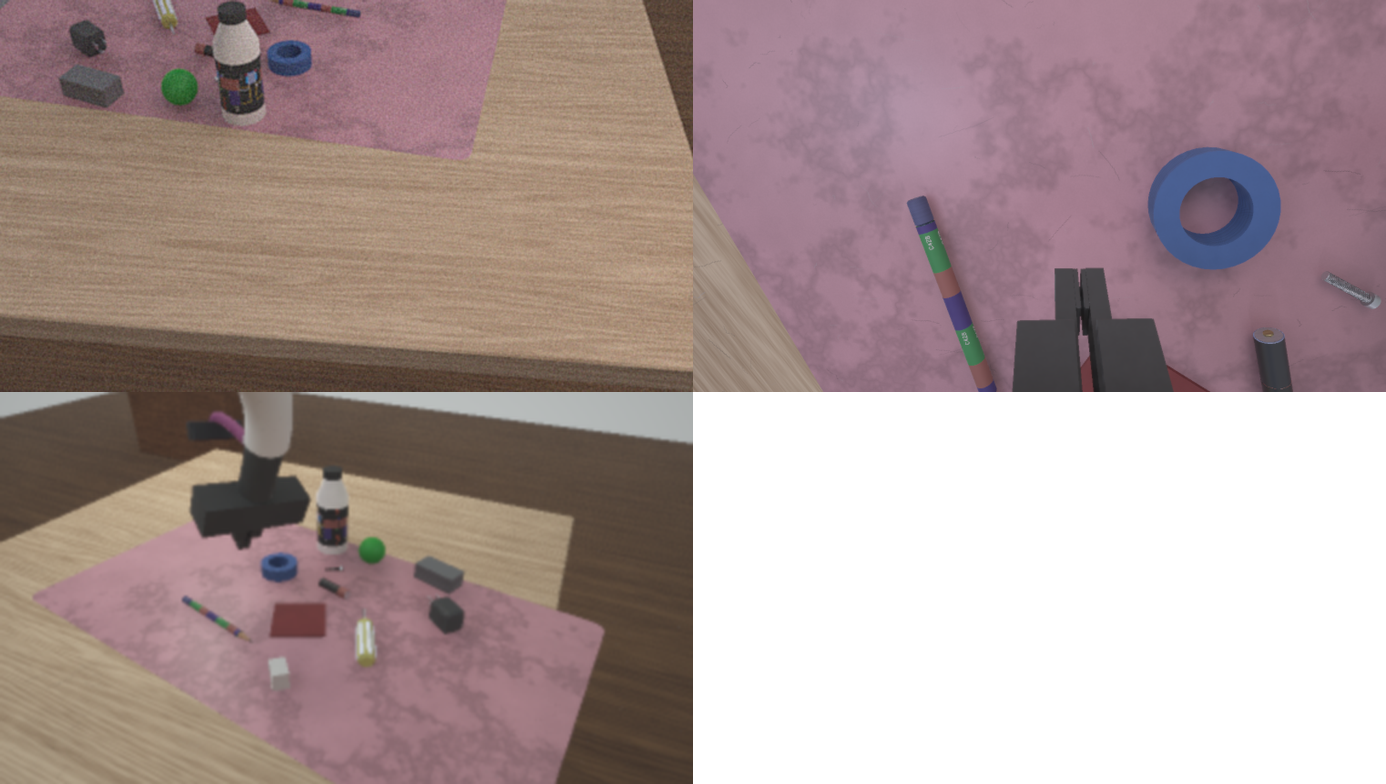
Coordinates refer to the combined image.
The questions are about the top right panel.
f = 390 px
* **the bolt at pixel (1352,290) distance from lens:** 186 mm
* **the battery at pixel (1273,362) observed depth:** 191 mm
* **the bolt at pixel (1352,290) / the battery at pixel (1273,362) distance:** 52 mm
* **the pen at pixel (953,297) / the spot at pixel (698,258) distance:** 157 mm
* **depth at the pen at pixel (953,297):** 210 mm
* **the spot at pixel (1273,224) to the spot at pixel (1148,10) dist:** 112 mm
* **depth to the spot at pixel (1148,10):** 178 mm
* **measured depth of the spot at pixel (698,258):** 237 mm
